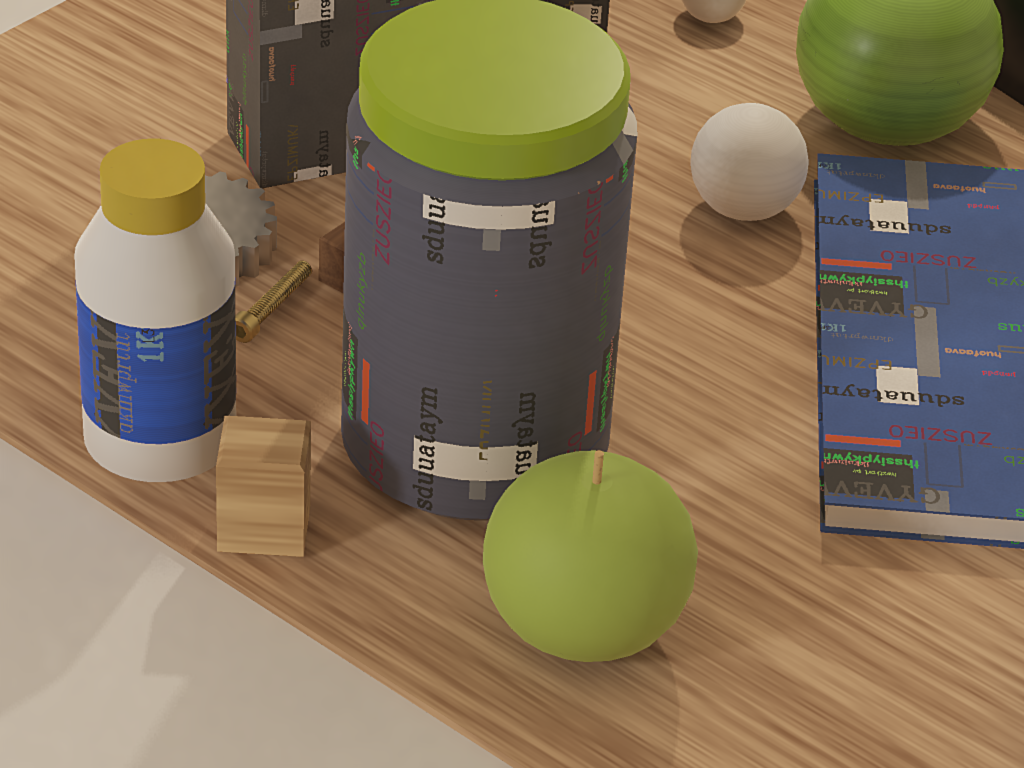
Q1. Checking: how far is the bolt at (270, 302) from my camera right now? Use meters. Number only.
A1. 0.979

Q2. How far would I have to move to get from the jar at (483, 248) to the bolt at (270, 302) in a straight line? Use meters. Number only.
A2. 0.155

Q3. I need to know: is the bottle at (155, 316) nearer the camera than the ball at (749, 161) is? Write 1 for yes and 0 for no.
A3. 1

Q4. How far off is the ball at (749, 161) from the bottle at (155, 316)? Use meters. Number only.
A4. 0.232

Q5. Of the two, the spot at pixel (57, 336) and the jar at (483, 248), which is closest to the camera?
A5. jar at (483, 248)

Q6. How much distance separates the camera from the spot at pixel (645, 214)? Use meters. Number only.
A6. 1.039

